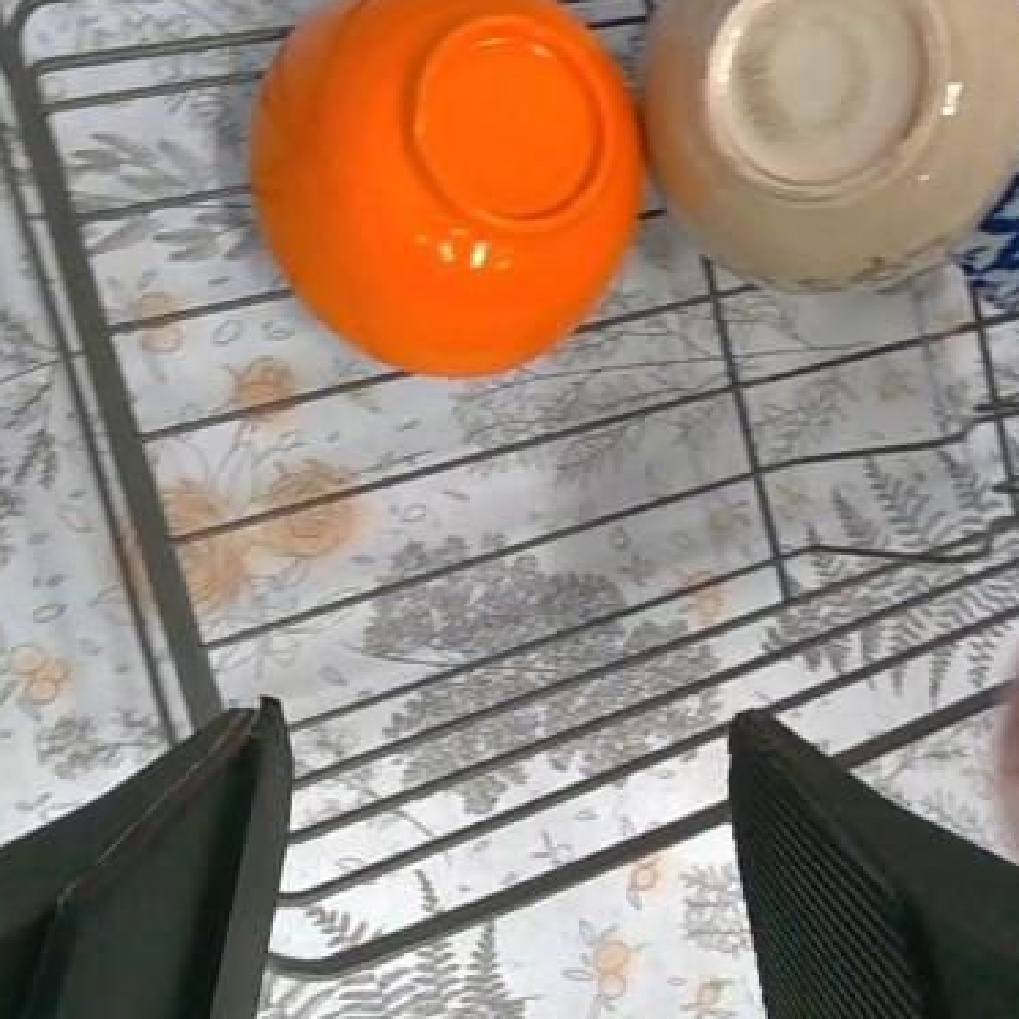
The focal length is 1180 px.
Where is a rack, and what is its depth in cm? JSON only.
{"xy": [525, 667], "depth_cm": 38.9}
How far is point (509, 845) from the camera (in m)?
0.388
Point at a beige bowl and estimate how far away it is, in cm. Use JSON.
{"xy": [840, 53], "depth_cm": 29.7}
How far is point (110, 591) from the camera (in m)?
0.340
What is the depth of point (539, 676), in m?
0.391
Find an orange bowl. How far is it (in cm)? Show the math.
Location: (443, 135)
Edge pixels: (252, 172), (640, 172)
Size in pixels = 640 - 252 = 388 px
Actual size: about 10.5 cm
Depth = focal length * actual size / size in pixels = 1180 * 10.5 / 388 = 31.9 cm
